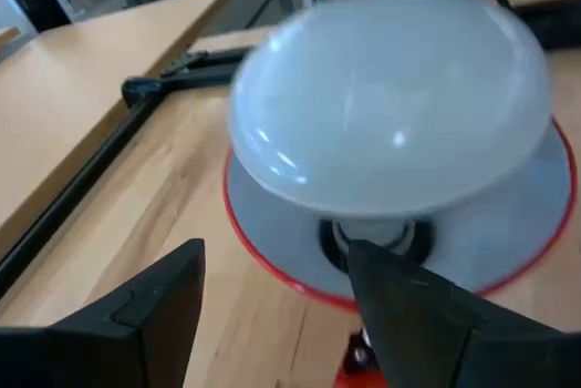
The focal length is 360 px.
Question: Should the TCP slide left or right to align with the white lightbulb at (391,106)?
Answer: right

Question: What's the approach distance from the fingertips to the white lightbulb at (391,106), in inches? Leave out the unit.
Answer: 0.4

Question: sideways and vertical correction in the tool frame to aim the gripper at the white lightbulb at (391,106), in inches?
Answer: right: 1.3, up: 1.7

